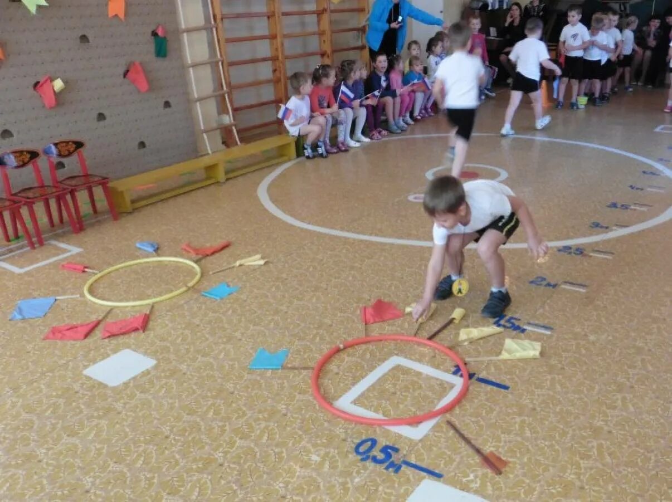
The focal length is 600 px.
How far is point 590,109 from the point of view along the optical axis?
8.19 m

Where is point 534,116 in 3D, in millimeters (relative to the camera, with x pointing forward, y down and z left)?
(7992, -1804, -2668)

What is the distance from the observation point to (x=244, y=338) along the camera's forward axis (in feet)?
9.48

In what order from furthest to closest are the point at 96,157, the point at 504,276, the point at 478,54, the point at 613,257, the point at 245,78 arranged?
the point at 478,54, the point at 245,78, the point at 96,157, the point at 613,257, the point at 504,276

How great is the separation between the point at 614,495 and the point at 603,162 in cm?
439

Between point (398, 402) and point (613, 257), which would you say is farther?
point (613, 257)

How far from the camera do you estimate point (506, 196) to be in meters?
2.78

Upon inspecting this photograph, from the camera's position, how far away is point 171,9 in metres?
6.04

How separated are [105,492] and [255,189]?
144 inches

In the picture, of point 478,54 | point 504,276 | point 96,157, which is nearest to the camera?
point 504,276

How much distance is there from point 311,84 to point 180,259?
3548 millimetres

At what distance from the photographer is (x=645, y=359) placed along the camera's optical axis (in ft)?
8.27

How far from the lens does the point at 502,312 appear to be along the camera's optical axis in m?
2.97

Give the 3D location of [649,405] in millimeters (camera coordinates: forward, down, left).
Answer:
(2229, 580, -1174)

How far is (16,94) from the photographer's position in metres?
5.05

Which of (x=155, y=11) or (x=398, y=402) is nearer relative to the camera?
(x=398, y=402)

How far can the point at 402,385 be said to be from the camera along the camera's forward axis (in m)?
2.46

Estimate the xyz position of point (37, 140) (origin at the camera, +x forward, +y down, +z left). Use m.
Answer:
(5.23, -0.97, 2.62)

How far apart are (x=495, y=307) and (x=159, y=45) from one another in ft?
14.9

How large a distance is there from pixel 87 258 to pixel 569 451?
10.6 ft

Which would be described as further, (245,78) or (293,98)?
(245,78)

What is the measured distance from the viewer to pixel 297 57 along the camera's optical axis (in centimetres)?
750

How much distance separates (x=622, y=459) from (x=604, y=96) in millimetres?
7943
